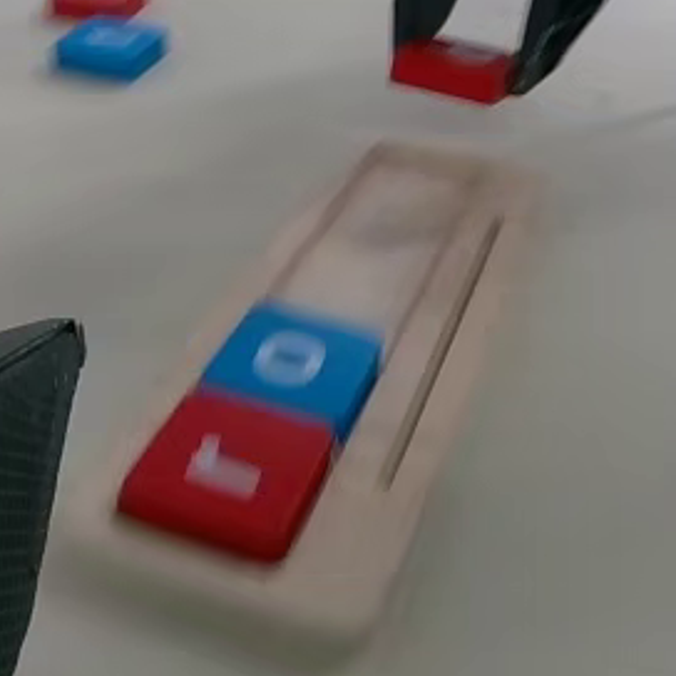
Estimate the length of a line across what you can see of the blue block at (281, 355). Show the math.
Actual span ≈ 3.1 cm
Edges: (233, 335), (368, 392)
Span in pixels = √((368 - 233)² + (392 - 335)²) = 147 px
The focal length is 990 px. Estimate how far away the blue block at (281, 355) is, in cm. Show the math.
Depth = focal length × actual span / span in pixels = 990 × 3.1 / 147 = 20.9 cm
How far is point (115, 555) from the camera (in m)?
0.16
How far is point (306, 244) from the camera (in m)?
0.25
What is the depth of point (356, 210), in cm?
26.6
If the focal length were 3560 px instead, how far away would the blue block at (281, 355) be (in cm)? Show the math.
Depth = focal length × actual span / span in pixels = 3560 × 3.1 / 147 = 75.1 cm
